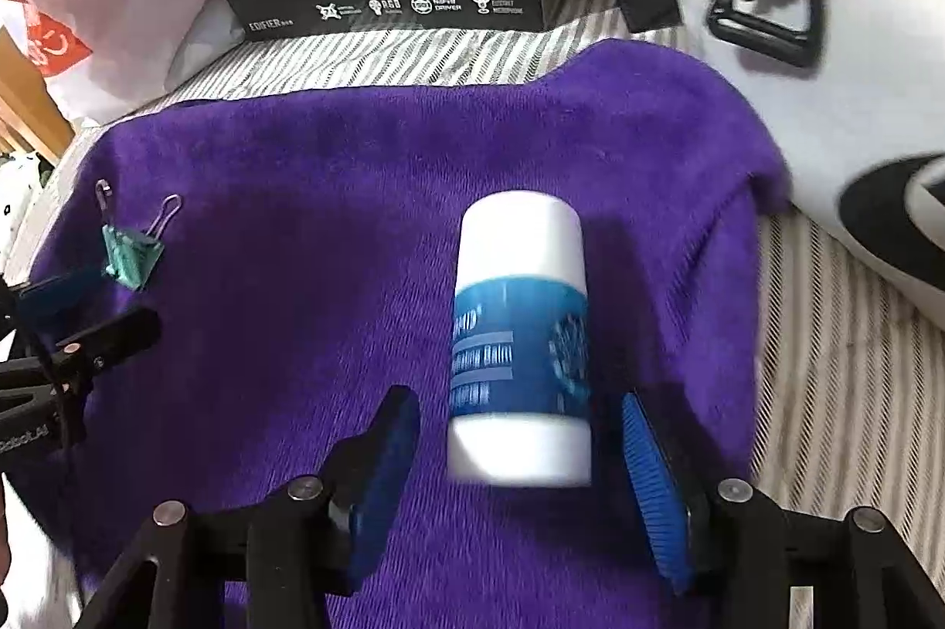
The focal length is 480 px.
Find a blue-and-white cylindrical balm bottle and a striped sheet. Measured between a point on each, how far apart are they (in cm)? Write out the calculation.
Blue-and-white cylindrical balm bottle: pixel (521, 289), depth: about 11.5 cm
Striped sheet: pixel (878, 411), depth: about 12.3 cm
Offset across the image: about 12.8 cm
Depth offset = 12.3 - 11.5 = 0.8 cm
Total distance = sqrt(offset across the image^2 + depth offset^2) = sqrt(12.8^2 + 0.8^2) = 12.8 cm
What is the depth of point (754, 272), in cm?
11.4
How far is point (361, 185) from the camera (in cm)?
17.8
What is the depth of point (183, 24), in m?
0.226
